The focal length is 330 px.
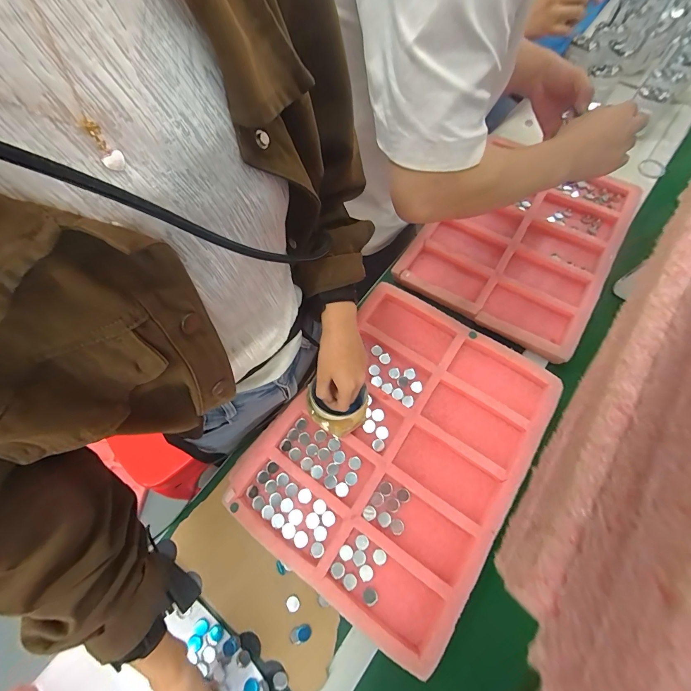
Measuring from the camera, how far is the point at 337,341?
1.282 feet

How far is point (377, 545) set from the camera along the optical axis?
17.10 inches

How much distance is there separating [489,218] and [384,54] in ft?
1.384

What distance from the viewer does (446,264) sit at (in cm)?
63.0

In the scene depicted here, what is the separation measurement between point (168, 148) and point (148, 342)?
108mm

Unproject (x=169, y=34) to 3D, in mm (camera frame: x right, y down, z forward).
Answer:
(-84, -148, 156)

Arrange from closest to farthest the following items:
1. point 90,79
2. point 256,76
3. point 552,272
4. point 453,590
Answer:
point 90,79 < point 256,76 < point 453,590 < point 552,272

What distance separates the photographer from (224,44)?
6.51 inches

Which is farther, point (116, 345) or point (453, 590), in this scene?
point (453, 590)

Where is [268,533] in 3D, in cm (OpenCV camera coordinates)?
(-10.4, 25.2, 43.9)

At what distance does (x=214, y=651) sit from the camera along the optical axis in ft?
1.454

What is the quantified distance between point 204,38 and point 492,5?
0.785 ft

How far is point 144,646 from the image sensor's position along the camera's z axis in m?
0.320

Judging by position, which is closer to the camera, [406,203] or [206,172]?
[206,172]

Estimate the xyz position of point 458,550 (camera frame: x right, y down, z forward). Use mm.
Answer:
(148, 269, 431)

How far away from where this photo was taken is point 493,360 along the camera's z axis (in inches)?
20.75

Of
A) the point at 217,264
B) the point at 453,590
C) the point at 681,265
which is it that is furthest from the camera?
the point at 453,590

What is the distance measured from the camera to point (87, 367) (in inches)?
7.52

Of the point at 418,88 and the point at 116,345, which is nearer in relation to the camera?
the point at 116,345

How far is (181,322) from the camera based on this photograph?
21.6 cm

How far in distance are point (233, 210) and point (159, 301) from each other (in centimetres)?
7.3

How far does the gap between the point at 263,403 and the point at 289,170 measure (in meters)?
0.301

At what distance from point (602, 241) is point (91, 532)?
33.39 inches
